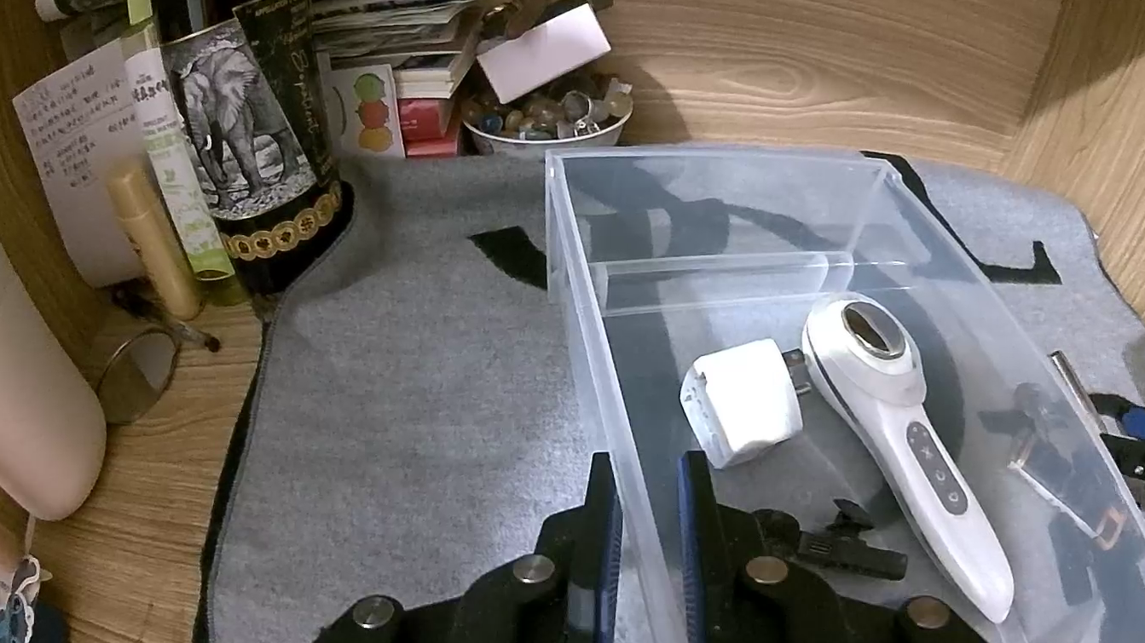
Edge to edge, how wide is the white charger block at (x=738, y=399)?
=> The white charger block at (x=738, y=399): about 3.8 centimeters.
